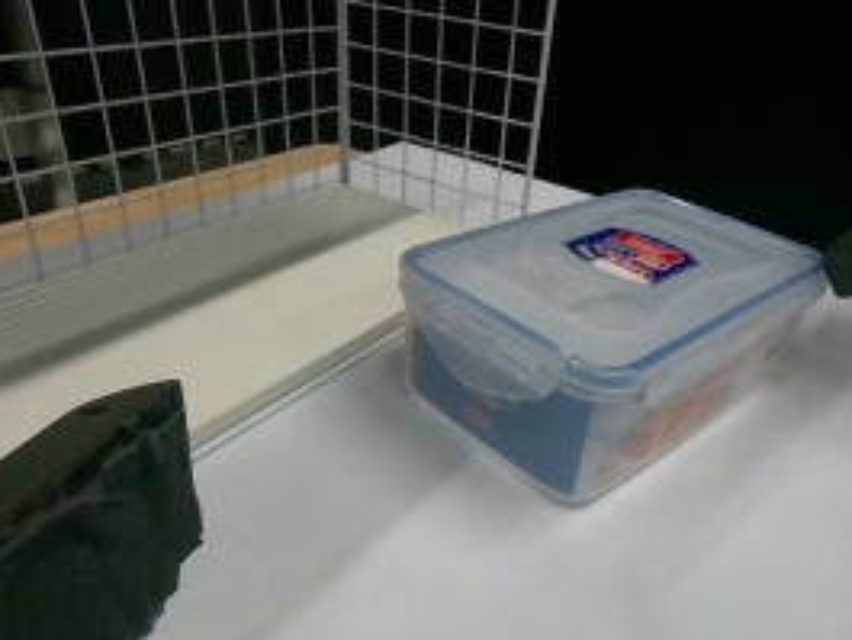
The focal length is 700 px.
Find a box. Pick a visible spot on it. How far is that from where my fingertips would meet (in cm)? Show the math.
Where the fingertips would meet: at (529, 432), depth: about 11.4 cm
Box: at (609, 332), depth: about 25.9 cm
Forward = object depth - fingertip depth = 25.9 - 11.4 = 14.5 cm
Right of the fingertips: about 4.2 cm
Down from the fingertips: about -2.7 cm
Total distance = sqrt(forward^2 + right^2 + down^2) = sqrt(14.5^2 + 4.2^2 + (-2.7)^2) = 15.3 cm
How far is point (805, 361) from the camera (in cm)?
39.0
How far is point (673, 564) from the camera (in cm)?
25.6
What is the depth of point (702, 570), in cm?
25.4
